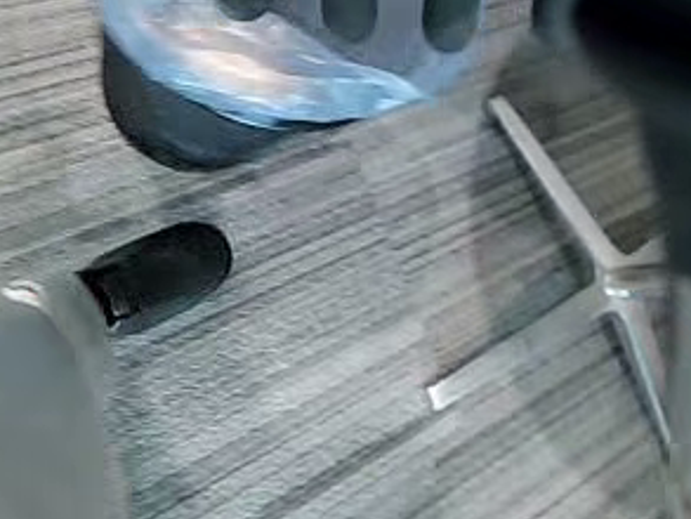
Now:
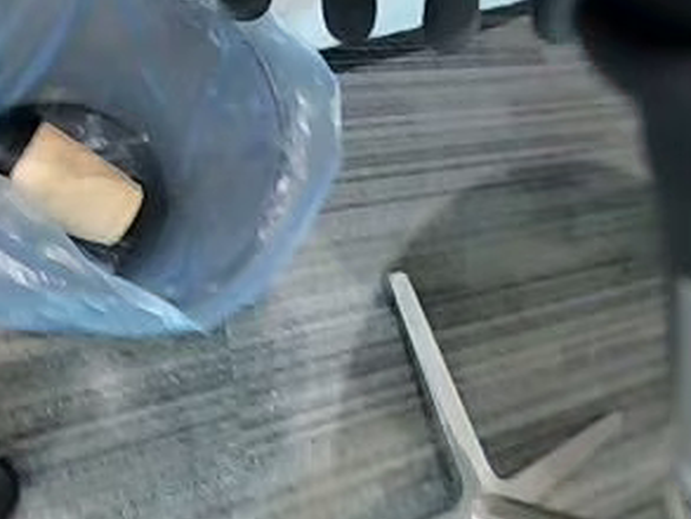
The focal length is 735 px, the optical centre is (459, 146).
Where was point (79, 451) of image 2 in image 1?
[268, 285]
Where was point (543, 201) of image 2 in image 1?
hidden
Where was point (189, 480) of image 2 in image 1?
[362, 296]
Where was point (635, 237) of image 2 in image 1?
out of view
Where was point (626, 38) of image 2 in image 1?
on the gripper
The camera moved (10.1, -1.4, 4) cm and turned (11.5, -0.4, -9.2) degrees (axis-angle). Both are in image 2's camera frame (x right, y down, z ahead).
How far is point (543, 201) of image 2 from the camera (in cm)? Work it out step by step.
Same point in image 1: hidden, so can't triangulate
Depth by eye ≈ 81.8 cm
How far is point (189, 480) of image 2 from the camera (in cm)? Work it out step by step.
Same point in image 1: (362, 296)
Lens distortion: small
Without the rotation = (362, 296) rotated by (-11.5, 0.4, 9.2) degrees = (325, 439)
Parallax in x = 325 - 189 = 136 px
Pixels from centre = 325 - 459 = -134 px
Depth = (focal length × move right - pixels from centre × move ahead) / parallax = (735 × 10.1 - (-134) × 4) / 136 = (7423.5 - (-536)) / 136 = 7959.5 / 136 = 58.5 cm
